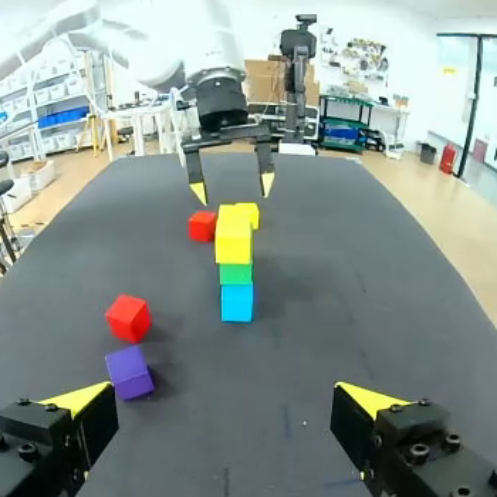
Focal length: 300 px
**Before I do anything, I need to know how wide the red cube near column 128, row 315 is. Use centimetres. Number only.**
4.3

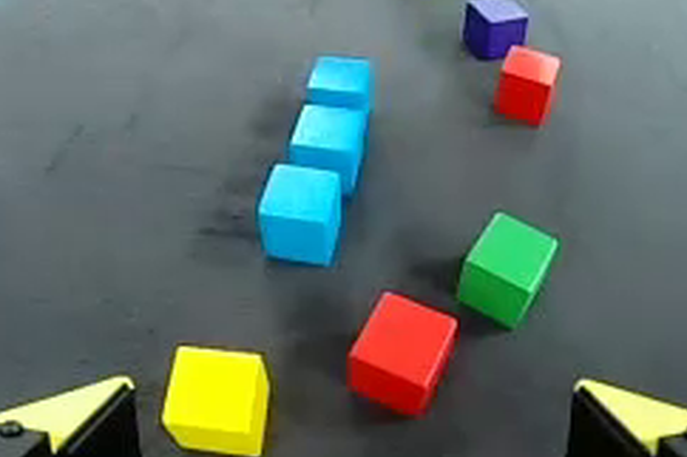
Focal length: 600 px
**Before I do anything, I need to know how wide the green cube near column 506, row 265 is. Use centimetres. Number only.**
3.3

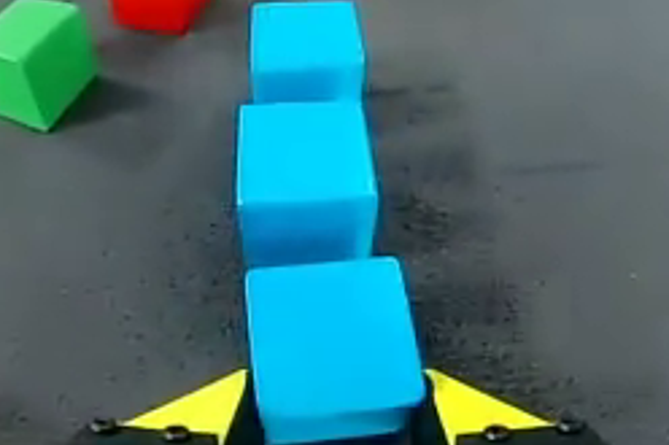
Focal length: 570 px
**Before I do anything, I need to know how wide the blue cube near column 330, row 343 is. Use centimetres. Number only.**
2.9

